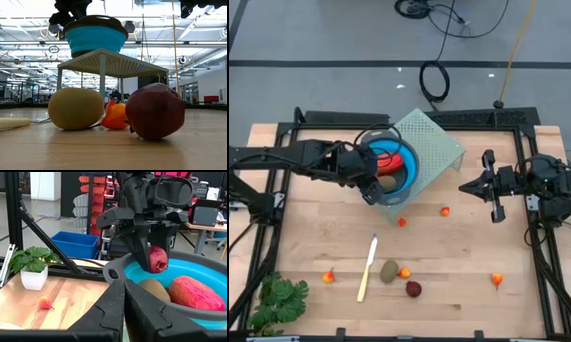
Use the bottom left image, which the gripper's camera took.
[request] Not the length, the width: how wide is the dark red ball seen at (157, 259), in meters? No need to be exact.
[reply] ~0.03 meters.
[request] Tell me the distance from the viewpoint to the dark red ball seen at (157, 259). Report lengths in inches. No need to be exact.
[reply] ~13 inches.
